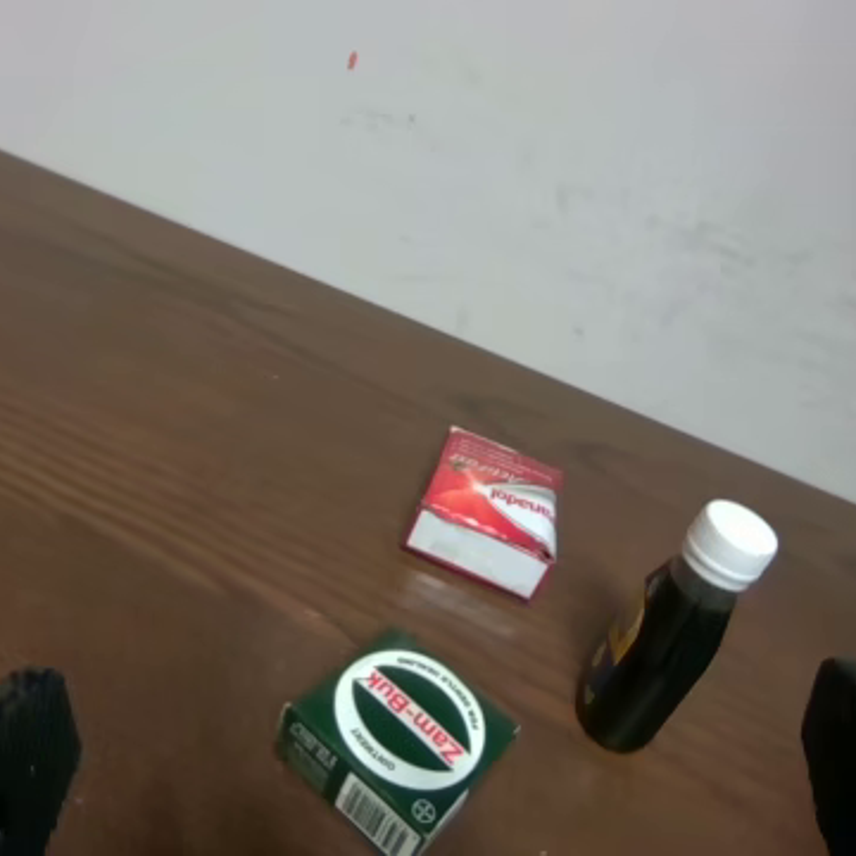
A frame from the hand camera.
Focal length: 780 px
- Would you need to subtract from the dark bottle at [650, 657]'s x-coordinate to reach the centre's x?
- Yes
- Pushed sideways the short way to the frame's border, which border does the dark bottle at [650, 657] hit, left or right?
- Right
